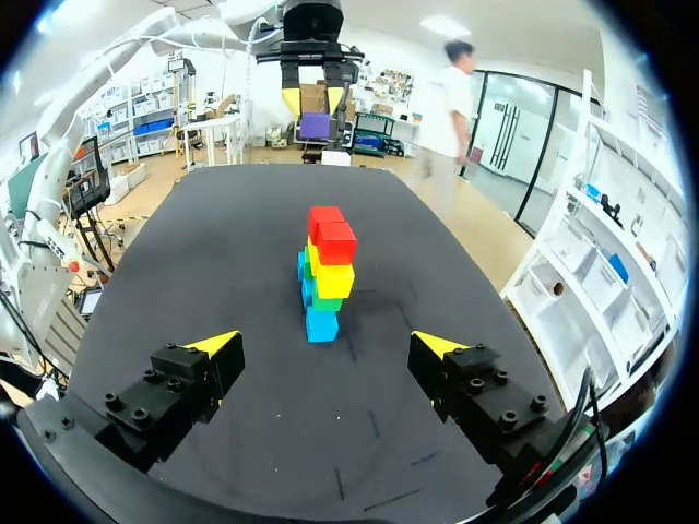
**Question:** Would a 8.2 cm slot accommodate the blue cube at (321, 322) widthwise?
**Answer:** yes

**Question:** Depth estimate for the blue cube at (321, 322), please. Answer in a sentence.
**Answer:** The estimated depth of the blue cube at (321, 322) from the camera is 23.6 cm.

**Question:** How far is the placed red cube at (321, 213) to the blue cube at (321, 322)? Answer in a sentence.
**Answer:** As the crow flies, the placed red cube at (321, 213) to the blue cube at (321, 322) is 11.3 cm.

